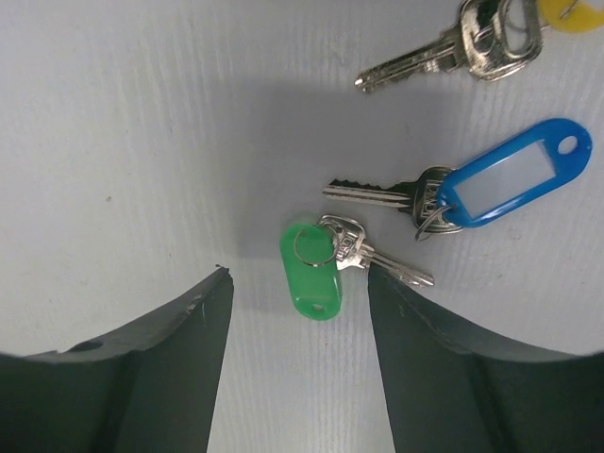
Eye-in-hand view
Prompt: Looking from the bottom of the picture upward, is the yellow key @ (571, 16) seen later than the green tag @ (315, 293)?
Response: yes

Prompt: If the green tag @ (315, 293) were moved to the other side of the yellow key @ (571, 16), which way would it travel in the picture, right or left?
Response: right

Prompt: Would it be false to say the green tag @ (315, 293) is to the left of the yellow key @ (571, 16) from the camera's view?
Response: no

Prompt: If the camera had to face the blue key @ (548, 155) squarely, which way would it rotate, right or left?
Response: right

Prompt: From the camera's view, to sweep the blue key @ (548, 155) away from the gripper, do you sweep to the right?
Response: yes

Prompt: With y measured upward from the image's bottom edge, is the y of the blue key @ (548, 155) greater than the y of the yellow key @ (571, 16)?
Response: no

